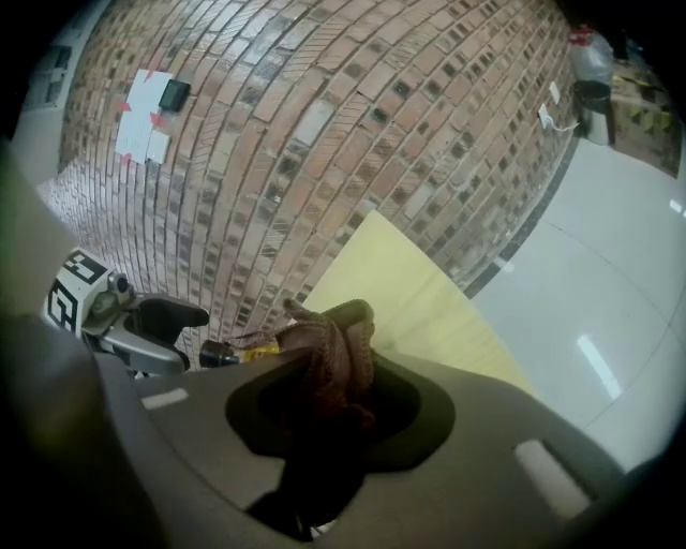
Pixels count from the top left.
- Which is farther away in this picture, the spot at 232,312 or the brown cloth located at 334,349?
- The spot at 232,312
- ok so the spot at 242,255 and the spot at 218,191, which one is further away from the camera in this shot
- The spot at 242,255
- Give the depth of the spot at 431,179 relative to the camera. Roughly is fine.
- Roughly 414 mm
